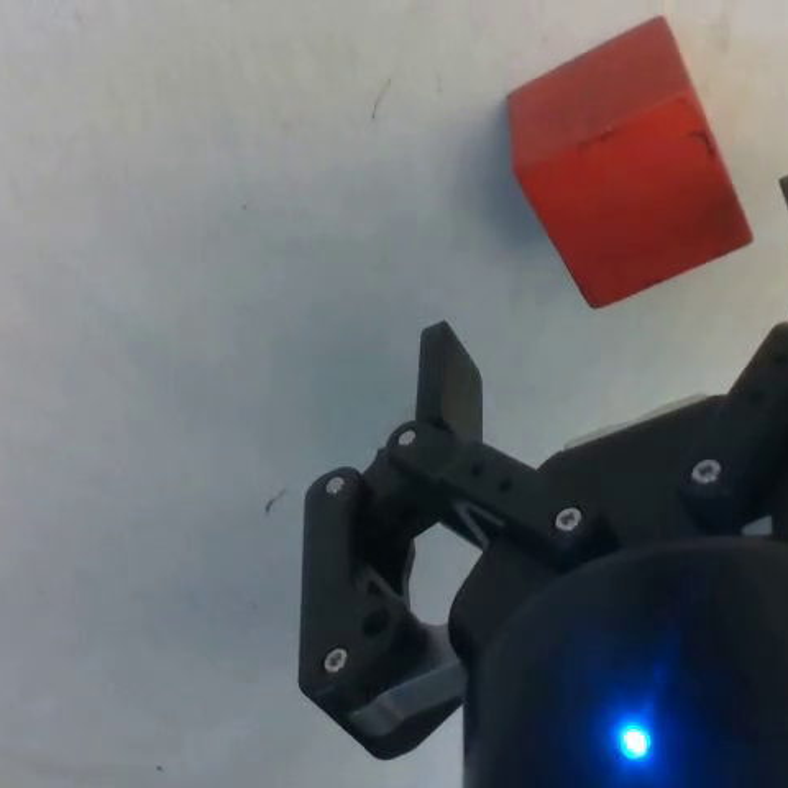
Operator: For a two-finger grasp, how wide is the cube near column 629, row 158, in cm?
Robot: 4.7 cm
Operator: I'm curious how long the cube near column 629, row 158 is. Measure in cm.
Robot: 6.8 cm
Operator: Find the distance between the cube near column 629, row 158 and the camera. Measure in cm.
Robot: 24.9 cm
